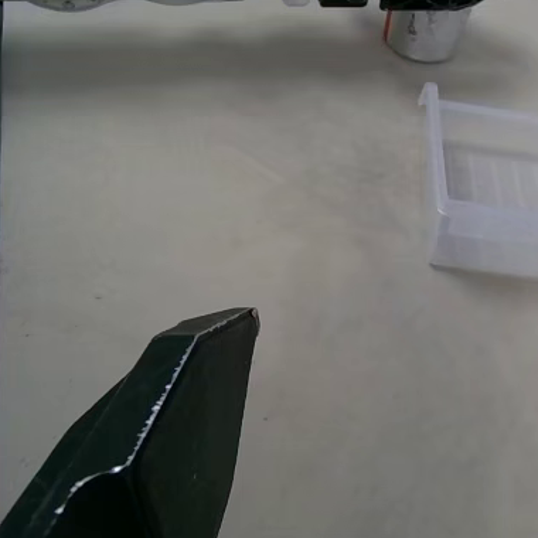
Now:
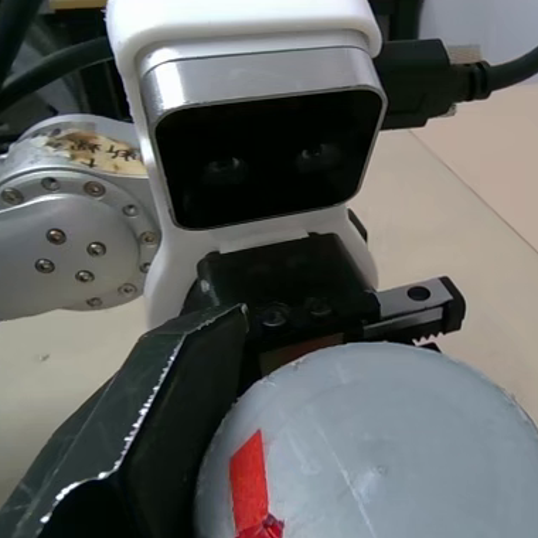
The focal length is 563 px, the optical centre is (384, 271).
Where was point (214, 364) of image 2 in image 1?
on the gripper
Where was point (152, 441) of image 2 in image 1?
on the gripper
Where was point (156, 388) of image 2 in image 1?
on the gripper
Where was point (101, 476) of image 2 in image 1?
on the gripper
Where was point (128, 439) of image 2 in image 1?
on the gripper
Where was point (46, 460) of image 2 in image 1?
on the gripper
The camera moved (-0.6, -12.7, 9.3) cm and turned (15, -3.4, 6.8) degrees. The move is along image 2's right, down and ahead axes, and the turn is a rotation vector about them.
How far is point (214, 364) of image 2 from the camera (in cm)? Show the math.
In image 1: it moves with the camera, so can't triangulate
Depth by eye ≈ 7.9 cm
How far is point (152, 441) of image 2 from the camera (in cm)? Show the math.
In image 1: it moves with the camera, so can't triangulate
Depth by eye ≈ 6.1 cm
